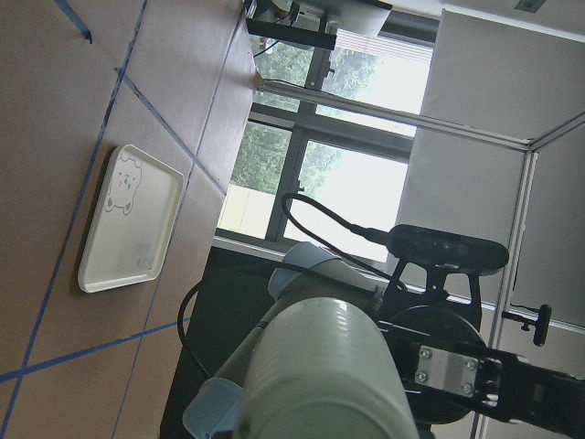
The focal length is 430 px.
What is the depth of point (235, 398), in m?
0.347
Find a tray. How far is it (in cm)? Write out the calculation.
Position in the image: (134, 214)
Endpoints: (115, 286), (150, 157)
Size in pixels = sqrt((150 - 115)^2 + (286 - 157)^2) = 134 px
Actual size ≈ 22.2 cm
Distance = focal length * actual size / size in pixels = 430 * 22.2 / 134 = 71.2 cm
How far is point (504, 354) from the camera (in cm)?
22.8
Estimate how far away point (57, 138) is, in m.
0.470
